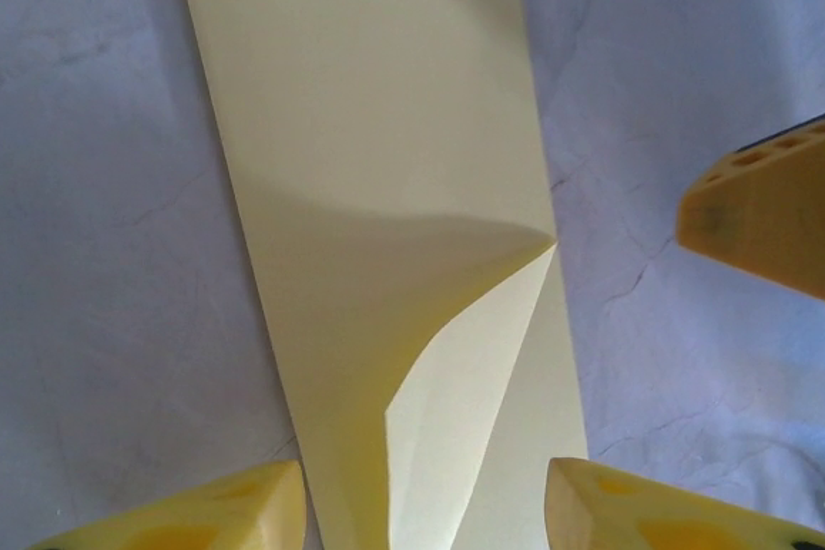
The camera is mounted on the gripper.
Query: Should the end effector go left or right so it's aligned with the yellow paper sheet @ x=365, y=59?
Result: left
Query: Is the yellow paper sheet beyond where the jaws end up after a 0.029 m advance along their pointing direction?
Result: yes
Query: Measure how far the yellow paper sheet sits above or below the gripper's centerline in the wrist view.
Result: up 0.062 m
